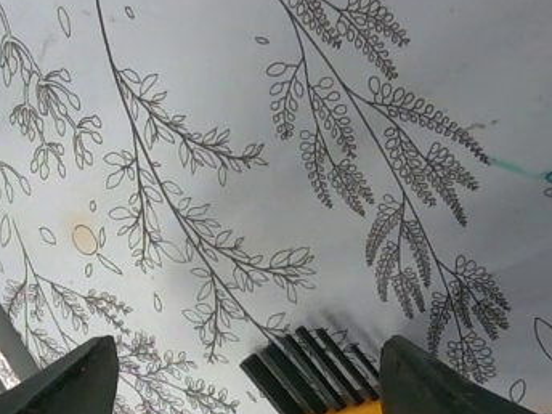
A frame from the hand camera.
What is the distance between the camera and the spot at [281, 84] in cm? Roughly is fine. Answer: 14 centimeters.
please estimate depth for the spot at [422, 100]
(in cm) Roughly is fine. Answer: 13 centimeters.
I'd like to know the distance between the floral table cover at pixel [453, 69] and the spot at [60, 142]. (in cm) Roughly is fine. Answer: 10 centimeters.
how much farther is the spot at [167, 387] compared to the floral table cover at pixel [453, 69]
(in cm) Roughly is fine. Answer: 6 centimeters.
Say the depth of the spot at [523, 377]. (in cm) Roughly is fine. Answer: 14 centimeters.
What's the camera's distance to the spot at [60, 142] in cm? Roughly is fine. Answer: 17 centimeters.
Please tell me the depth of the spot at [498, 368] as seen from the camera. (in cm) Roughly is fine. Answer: 14 centimeters.
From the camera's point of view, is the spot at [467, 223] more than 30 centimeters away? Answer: No.
